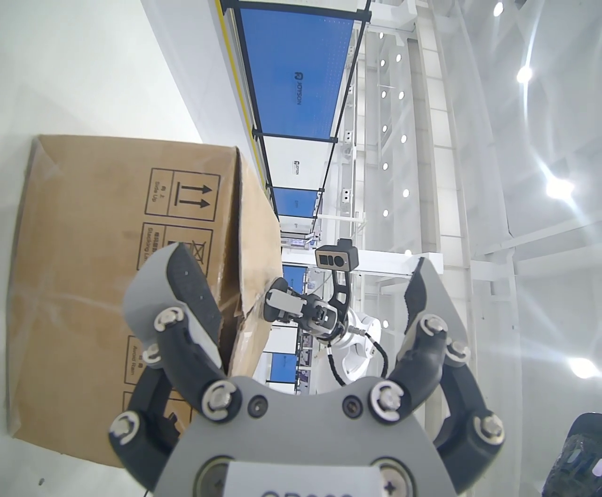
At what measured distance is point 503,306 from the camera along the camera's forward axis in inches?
159.31

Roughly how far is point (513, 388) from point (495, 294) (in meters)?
1.695

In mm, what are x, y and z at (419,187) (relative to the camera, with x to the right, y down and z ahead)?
(3143, -1708, 6172)

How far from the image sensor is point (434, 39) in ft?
18.417

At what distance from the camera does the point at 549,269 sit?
10.533ft

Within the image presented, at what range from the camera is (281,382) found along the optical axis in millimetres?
5077

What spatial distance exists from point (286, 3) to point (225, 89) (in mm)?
777

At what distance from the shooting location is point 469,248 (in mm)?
5232

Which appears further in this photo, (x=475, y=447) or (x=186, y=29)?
(x=186, y=29)

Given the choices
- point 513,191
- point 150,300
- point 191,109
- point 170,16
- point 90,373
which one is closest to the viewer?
point 150,300

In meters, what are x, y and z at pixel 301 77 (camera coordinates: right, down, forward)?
(-0.042, -1.648, 2.105)

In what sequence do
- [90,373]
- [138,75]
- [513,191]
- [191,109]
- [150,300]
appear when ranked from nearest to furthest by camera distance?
1. [150,300]
2. [90,373]
3. [138,75]
4. [191,109]
5. [513,191]

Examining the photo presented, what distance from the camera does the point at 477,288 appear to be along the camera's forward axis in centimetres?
477.3

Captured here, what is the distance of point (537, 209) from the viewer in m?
3.499

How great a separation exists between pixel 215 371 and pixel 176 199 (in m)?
0.115

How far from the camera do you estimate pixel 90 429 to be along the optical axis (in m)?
0.128

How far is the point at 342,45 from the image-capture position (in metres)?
1.798

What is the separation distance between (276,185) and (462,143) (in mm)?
4841

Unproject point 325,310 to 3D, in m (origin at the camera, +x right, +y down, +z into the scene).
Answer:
(0.028, 0.086, 0.315)

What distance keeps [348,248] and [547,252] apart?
4740 mm

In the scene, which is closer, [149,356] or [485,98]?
[149,356]

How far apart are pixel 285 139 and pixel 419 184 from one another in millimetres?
4766
